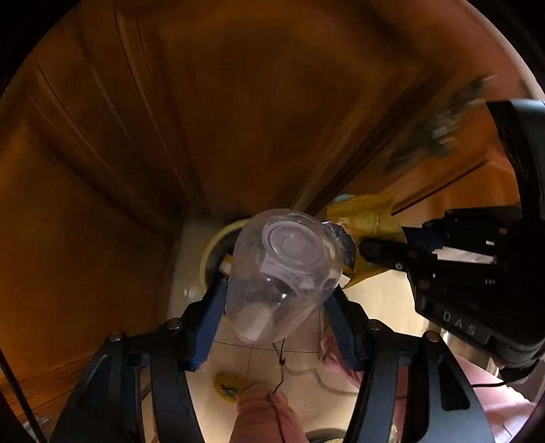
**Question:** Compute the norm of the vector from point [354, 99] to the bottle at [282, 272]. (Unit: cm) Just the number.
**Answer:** 14.7

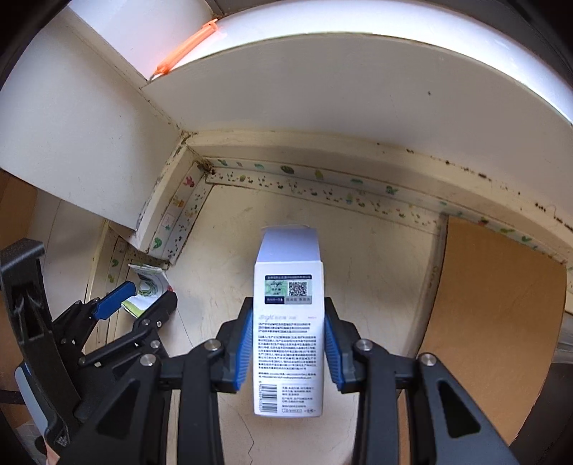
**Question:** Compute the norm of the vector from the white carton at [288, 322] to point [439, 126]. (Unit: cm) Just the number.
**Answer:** 12.2

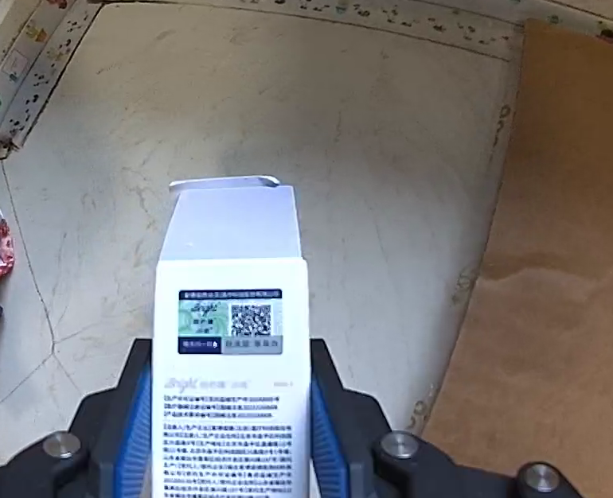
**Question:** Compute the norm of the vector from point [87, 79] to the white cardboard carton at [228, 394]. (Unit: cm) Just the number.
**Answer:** 17.3

